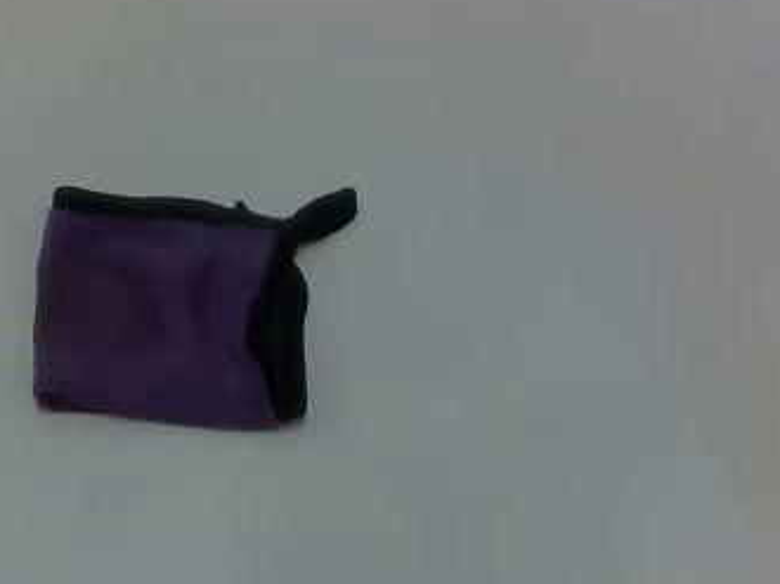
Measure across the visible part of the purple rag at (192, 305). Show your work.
True size ≈ 11.3 cm
Edges: (39, 300), (306, 310)
Size in the image = √((306 − 39)² + (310 − 300)²) = 267 px
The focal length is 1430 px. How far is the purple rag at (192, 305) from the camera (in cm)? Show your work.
Depth = focal length × true size ÷ size in the image = 1430 × 11.3 ÷ 267 = 60.5 cm
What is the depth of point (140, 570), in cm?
55.0
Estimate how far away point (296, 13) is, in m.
0.709
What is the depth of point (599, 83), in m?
0.688
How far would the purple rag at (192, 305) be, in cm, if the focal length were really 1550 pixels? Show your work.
Depth = focal length × true size ÷ size in the image = 1550 × 11.3 ÷ 267 = 65.6 cm
